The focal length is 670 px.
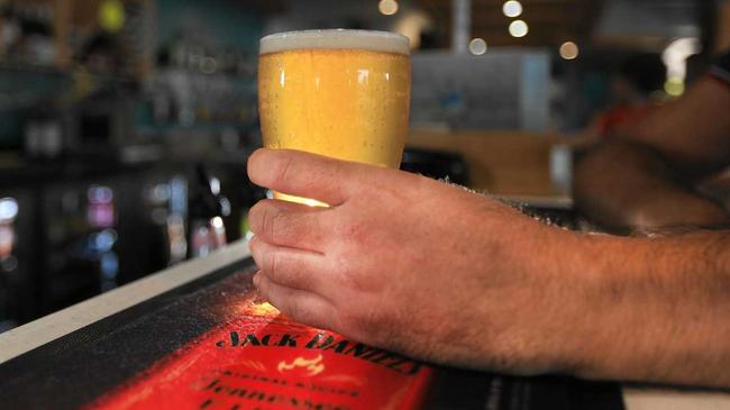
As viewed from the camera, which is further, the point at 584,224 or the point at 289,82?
the point at 584,224

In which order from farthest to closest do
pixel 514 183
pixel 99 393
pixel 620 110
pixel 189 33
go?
pixel 189 33
pixel 620 110
pixel 514 183
pixel 99 393

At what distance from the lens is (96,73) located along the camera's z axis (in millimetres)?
4414

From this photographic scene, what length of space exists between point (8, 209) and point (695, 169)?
2.75 m

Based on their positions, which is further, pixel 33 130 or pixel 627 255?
pixel 33 130

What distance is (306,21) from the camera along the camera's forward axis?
7.29 meters

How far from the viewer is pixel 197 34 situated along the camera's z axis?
6.01 m

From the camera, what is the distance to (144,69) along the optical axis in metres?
4.90

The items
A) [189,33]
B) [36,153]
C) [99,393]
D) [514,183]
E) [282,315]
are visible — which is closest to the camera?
[99,393]

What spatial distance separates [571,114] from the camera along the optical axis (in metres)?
10.2

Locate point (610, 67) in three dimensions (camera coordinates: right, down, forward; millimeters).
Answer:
(3529, -1971, 9602)

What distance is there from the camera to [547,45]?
803 centimetres

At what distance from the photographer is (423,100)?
2723 millimetres

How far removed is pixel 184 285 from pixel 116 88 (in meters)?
4.55

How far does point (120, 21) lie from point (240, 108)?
204 cm

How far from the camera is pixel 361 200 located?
1.68 feet

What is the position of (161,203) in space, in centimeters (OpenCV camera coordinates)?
(-127, -1, 416)

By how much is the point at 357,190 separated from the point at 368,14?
6939 millimetres

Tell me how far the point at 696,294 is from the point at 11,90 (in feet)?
14.9

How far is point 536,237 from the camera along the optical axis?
1.70 feet

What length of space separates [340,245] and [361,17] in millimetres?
6952

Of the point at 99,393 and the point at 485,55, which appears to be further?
the point at 485,55

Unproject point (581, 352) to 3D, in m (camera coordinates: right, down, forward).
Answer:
(0.16, 0.11, 0.50)
